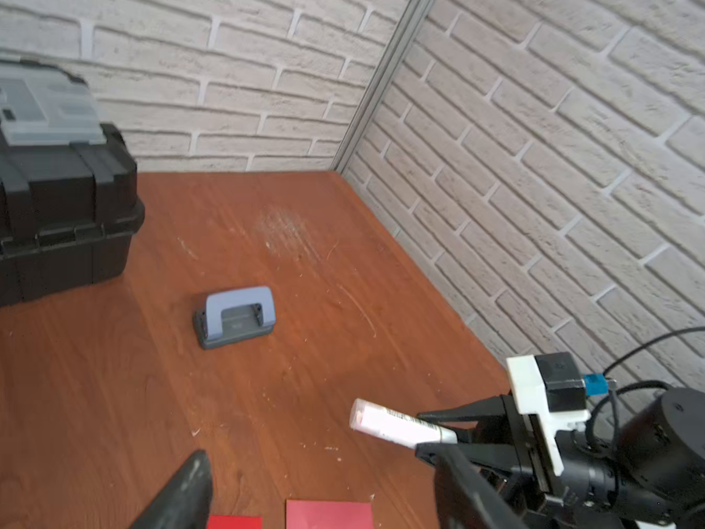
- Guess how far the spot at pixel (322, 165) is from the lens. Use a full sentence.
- From the lens, the spot at pixel (322, 165) is about 37.1in away.
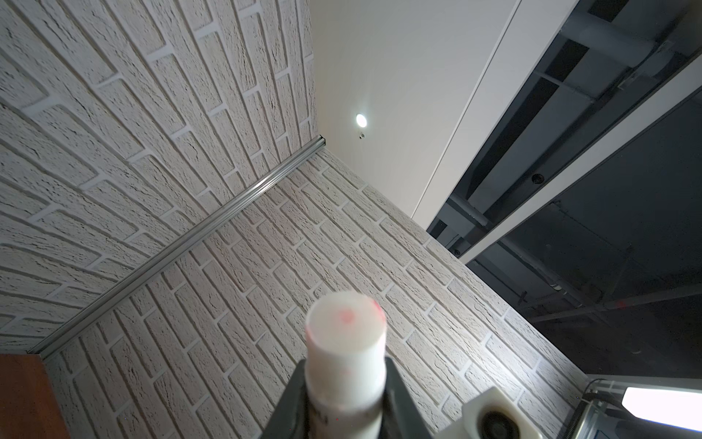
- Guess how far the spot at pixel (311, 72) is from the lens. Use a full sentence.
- From the lens, the spot at pixel (311, 72) is about 26.8in away.
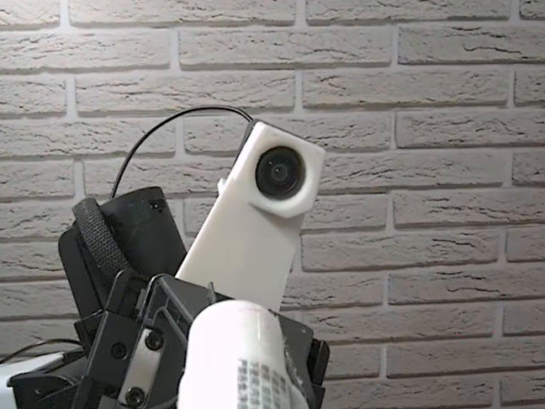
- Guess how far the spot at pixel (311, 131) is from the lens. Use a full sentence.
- From the lens, the spot at pixel (311, 131) is about 28.5in away.
